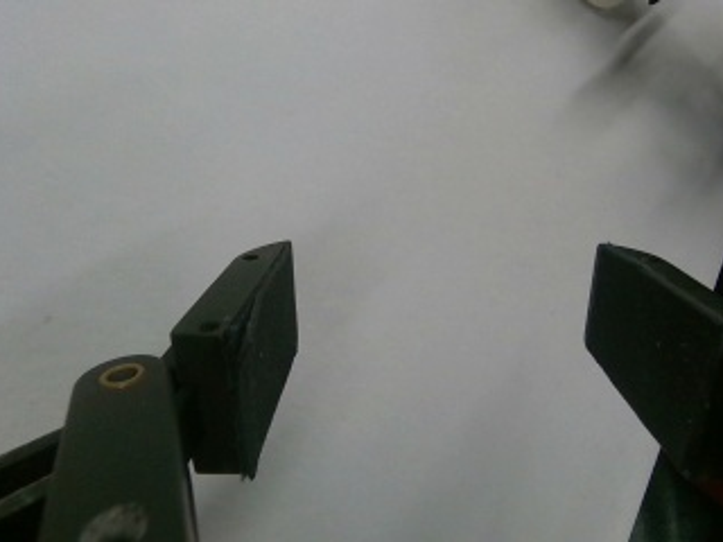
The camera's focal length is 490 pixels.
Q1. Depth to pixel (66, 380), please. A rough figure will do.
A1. It's 13 centimetres away.

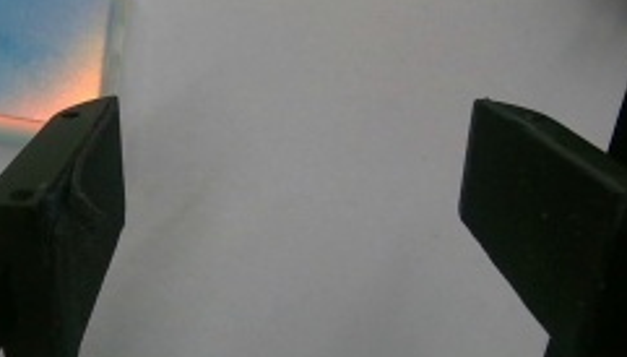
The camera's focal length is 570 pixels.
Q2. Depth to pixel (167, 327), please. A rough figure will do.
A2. It's 15 centimetres away.

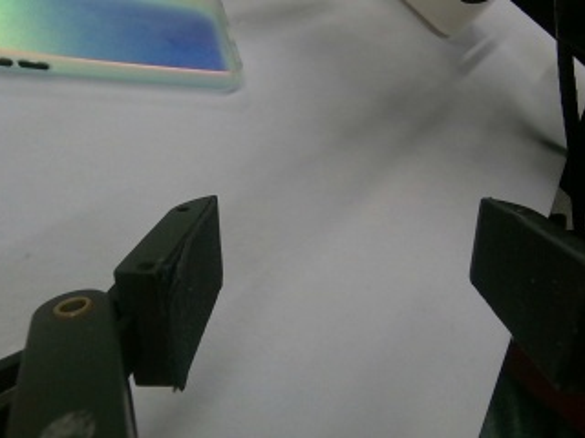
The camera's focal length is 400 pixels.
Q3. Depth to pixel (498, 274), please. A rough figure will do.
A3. It's 9 centimetres away.

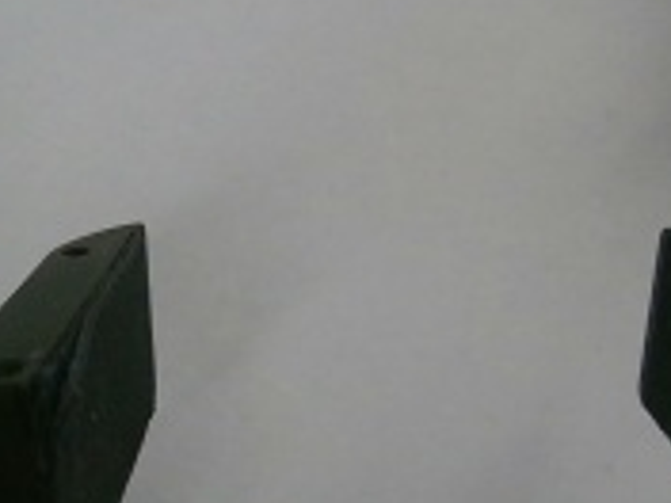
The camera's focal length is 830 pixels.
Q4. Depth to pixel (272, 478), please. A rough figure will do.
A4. It's 16 centimetres away.

